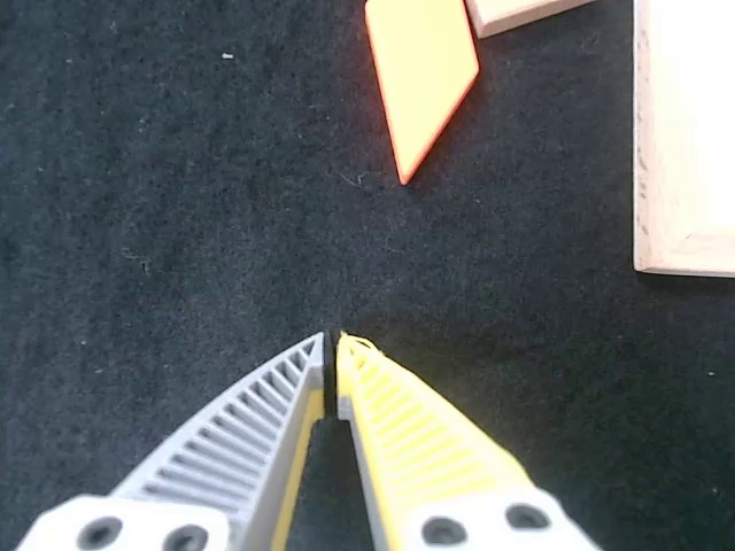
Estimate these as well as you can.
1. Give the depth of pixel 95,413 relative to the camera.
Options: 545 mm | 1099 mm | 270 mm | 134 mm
134 mm
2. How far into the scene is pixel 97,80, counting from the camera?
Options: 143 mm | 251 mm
143 mm
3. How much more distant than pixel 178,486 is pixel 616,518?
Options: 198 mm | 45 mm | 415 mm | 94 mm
45 mm
